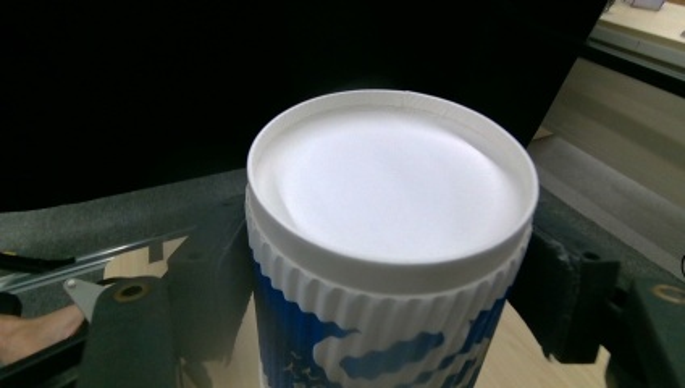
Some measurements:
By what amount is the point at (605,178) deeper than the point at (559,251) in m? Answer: 1.71 m.
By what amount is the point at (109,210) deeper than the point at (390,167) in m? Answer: 1.44 m.
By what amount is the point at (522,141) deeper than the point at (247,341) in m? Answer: 1.04 m.
